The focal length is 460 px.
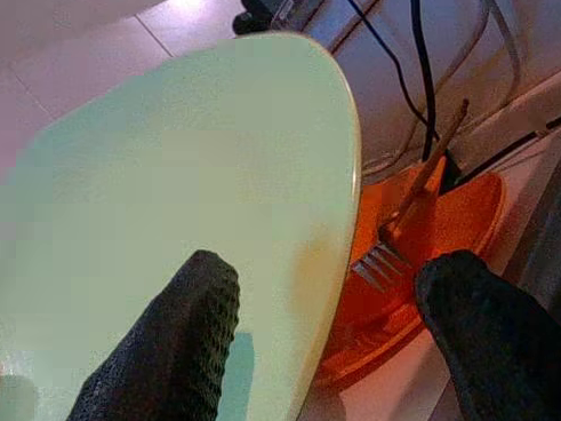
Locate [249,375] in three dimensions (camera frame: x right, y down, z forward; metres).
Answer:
(-0.007, 0.040, 0.115)

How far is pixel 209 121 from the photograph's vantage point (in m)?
0.177

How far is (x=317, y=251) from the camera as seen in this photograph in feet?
0.374

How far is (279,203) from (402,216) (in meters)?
0.215

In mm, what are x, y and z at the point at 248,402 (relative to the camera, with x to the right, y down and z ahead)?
(-7, 45, 111)

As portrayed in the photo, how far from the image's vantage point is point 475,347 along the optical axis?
0.080m

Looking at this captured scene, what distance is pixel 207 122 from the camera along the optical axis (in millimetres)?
178

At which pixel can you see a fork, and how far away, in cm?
(382, 254), 33.3 cm

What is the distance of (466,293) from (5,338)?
7.72 inches

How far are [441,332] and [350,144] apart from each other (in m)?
0.052

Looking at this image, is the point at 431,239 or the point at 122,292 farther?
the point at 431,239

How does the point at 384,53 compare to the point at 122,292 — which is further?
the point at 384,53

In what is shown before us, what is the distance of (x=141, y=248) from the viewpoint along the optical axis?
0.573ft

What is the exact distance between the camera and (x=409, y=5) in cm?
40.5

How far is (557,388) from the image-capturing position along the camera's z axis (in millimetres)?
65

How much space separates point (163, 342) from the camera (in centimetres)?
7.3

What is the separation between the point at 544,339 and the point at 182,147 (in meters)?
0.145

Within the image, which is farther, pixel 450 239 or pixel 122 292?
pixel 450 239

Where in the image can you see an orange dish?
(447, 224)
